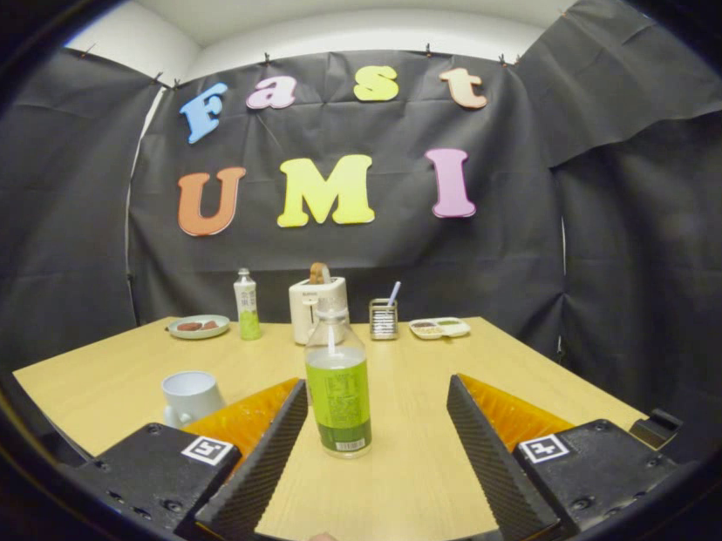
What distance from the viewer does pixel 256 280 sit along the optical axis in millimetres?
946

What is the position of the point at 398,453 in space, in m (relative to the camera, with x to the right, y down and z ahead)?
(0.038, 0.235, 0.247)

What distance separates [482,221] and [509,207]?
13.0cm

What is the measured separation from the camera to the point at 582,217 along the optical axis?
0.730 meters

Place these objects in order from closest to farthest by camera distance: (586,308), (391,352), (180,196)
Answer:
(391,352) → (586,308) → (180,196)

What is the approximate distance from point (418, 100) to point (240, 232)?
91.9 cm

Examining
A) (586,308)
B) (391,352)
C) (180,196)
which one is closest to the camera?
(391,352)

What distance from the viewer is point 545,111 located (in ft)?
2.497

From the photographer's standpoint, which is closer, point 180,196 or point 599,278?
point 599,278

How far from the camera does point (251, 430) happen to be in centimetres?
9.0

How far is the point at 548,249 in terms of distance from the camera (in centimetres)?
86.2

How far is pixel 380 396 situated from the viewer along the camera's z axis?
1.296 ft

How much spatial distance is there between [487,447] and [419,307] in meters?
0.875

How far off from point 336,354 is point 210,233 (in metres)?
0.932

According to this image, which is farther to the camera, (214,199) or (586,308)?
(214,199)

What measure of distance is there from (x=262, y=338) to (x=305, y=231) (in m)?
0.439

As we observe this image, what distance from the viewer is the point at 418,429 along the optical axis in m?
0.296

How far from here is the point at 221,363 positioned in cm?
51.6

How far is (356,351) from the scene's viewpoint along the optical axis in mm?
242

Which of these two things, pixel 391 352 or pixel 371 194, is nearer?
pixel 391 352

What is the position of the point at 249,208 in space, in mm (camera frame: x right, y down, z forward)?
(-409, -257, 949)

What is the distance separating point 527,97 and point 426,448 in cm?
141.7

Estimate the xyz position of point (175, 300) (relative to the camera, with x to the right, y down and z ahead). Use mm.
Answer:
(-756, 138, 953)
